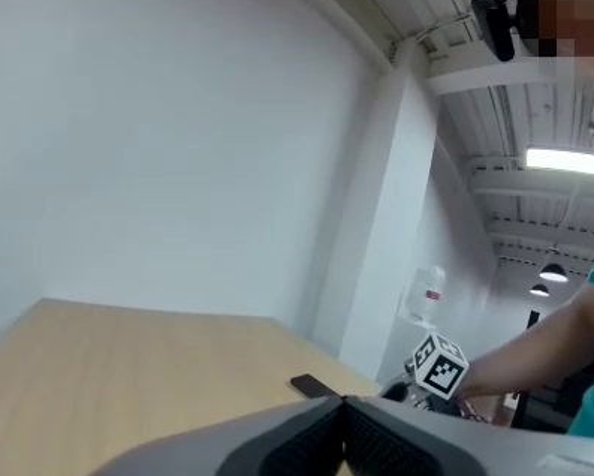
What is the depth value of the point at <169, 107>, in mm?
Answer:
830
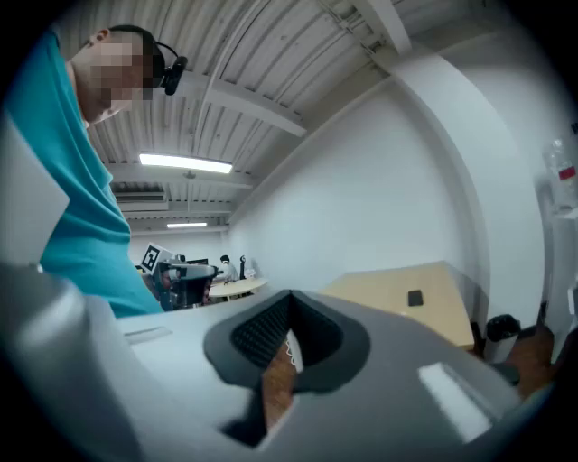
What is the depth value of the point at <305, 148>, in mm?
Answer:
1899
